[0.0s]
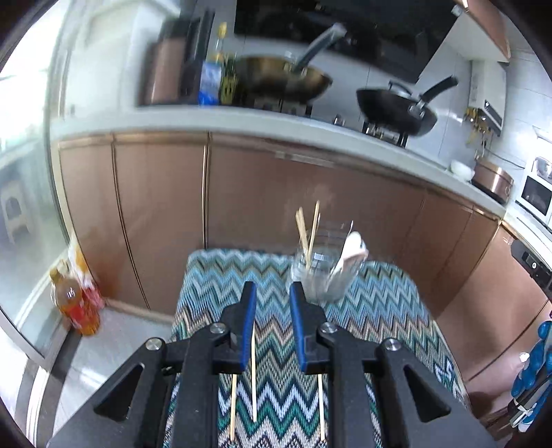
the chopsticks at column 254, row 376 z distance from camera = 28.0 cm
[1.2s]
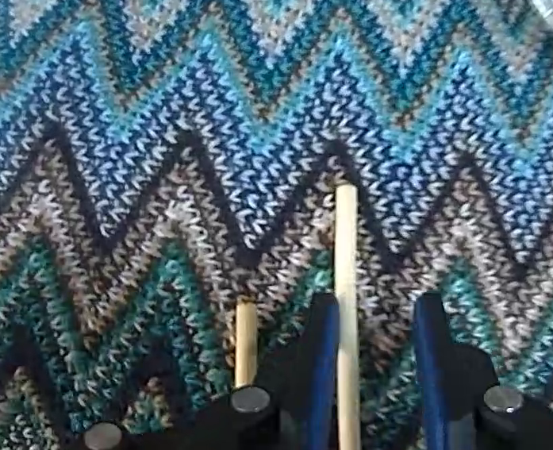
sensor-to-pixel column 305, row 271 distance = 14.8 cm
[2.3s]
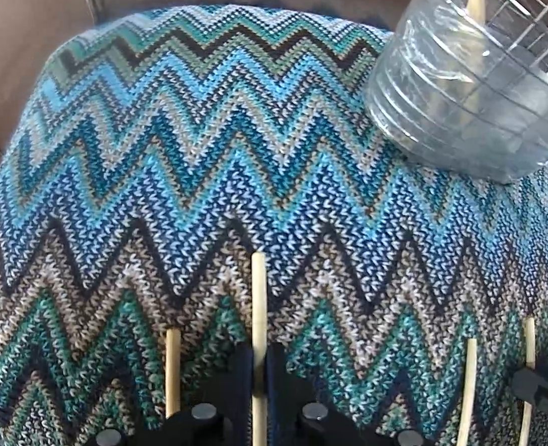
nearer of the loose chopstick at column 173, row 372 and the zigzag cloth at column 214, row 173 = the loose chopstick
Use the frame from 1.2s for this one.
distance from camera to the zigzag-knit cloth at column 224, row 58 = 16.0 cm
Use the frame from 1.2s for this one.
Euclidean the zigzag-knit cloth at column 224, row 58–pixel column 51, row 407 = 12.8 cm
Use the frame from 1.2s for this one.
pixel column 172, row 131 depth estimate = 15.2 cm
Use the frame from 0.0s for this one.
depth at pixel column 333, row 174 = 44.8 cm
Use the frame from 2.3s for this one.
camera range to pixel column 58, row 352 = 10.9 cm
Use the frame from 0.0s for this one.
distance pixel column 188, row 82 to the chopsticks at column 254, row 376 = 60.0 cm
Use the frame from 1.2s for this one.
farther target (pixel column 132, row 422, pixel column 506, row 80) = pixel column 506, row 80
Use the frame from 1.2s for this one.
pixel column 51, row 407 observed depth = 13.5 cm
